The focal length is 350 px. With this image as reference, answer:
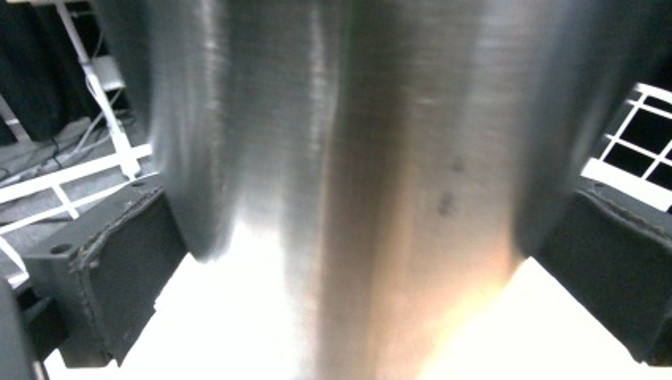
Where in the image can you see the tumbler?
(341, 159)

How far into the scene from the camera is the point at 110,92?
1.619 meters

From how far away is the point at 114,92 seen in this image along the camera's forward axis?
1.638 meters

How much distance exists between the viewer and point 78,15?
4.607 ft

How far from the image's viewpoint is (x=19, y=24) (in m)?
1.366

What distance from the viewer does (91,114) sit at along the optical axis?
1700 millimetres

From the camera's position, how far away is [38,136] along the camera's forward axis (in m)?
1.630
